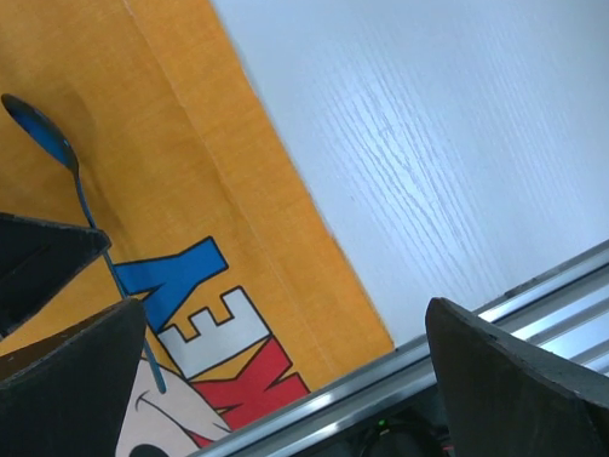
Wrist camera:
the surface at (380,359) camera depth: 342 mm
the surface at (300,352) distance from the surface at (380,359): 59 mm
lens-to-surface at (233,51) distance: 296 mm
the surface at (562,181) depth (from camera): 320 mm
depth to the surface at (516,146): 315 mm
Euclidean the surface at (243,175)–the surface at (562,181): 213 mm
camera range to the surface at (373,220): 321 mm
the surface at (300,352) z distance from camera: 336 mm
